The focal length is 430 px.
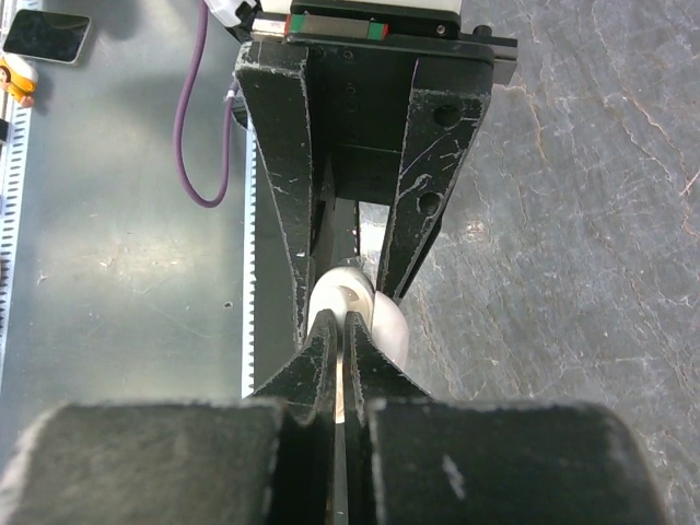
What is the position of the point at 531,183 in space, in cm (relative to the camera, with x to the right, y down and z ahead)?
(17.4, -7.6, 40.5)

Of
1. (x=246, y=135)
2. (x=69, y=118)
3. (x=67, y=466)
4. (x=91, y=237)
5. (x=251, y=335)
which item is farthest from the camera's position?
(x=69, y=118)

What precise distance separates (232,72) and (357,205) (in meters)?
0.237

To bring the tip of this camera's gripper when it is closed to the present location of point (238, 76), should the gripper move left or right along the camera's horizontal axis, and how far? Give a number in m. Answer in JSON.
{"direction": "left", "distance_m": 0.029}

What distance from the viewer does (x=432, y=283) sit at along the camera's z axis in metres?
0.415

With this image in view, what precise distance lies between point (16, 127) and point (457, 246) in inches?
24.79

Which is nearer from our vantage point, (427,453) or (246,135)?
(427,453)

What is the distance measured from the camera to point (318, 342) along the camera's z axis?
4.43 inches

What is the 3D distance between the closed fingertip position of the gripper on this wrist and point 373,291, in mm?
19

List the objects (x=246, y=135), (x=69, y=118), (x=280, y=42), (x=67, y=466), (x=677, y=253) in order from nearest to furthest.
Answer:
(x=67, y=466), (x=280, y=42), (x=677, y=253), (x=246, y=135), (x=69, y=118)

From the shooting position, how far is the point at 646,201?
1.234ft

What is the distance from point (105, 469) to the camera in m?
0.031

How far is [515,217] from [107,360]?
1.566 ft

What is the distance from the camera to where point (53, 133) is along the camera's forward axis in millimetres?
580

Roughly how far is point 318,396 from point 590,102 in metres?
0.437

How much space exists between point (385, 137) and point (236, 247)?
35.0cm

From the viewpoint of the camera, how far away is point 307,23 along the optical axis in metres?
0.123

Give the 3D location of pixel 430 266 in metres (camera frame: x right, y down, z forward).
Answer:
(0.081, 0.003, 0.419)

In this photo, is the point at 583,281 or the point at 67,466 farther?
the point at 583,281

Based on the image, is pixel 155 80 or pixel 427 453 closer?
pixel 427 453

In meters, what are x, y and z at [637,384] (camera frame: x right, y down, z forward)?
(0.244, 0.102, 0.357)

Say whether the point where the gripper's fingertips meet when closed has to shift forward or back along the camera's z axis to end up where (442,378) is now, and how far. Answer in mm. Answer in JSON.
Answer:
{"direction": "forward", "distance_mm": 250}

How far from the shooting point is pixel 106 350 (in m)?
0.500

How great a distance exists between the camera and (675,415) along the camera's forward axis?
34.7 centimetres

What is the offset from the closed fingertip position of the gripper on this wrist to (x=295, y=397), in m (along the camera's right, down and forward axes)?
(-0.008, 0.004, -0.070)

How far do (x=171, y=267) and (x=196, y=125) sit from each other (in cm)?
17.5

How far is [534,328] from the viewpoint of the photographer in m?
0.385
